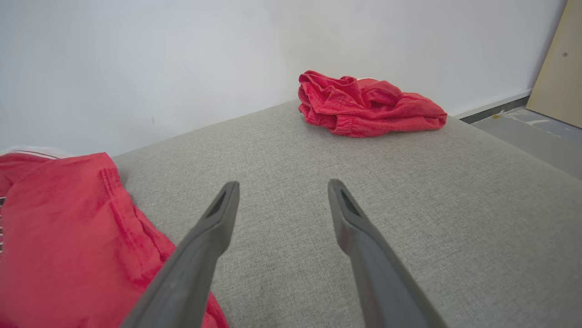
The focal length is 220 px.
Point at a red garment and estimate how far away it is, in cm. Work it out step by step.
Pixel: (362, 108)
Edge pixels: (300, 99), (445, 119)
Apparent size = sqrt((445 - 300)^2 + (119 - 99)^2) = 146 px
Physical size ≈ 18.9 cm
Depth = focal length * physical size / apparent size = 220 * 18.9 / 146 = 28.5 cm
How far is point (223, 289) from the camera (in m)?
0.161
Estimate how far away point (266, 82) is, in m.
0.555
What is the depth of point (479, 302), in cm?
13.1
